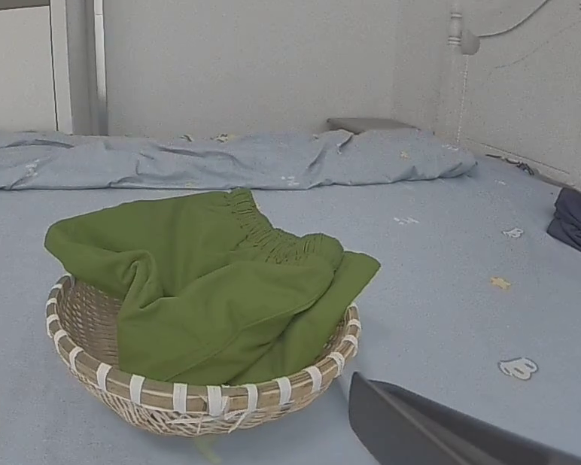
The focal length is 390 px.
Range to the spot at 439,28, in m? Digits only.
1.683
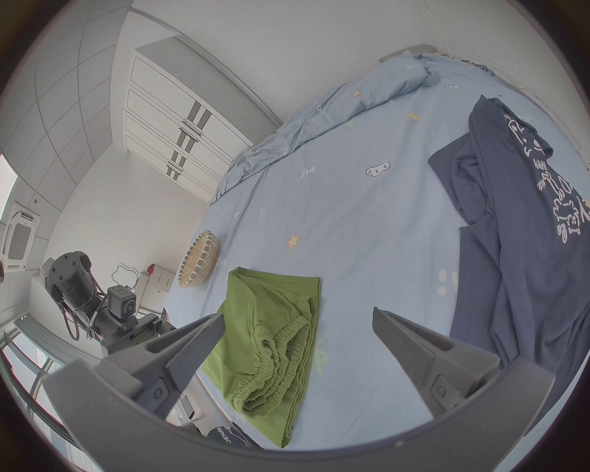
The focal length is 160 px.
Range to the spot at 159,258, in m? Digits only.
2.500
